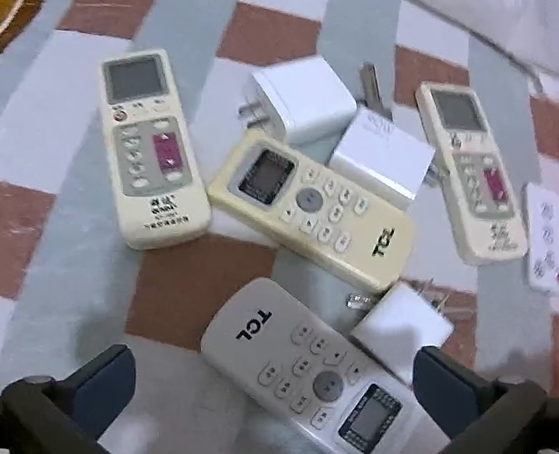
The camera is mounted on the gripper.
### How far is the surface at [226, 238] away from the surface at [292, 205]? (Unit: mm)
42 mm.

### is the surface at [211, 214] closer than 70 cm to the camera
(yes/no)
Yes.

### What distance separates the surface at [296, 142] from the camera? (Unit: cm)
30.5 cm.

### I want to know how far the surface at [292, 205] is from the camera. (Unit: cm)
28.2 cm.

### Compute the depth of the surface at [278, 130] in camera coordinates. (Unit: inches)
11.8 in.

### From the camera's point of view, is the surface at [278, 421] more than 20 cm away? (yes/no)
Yes.

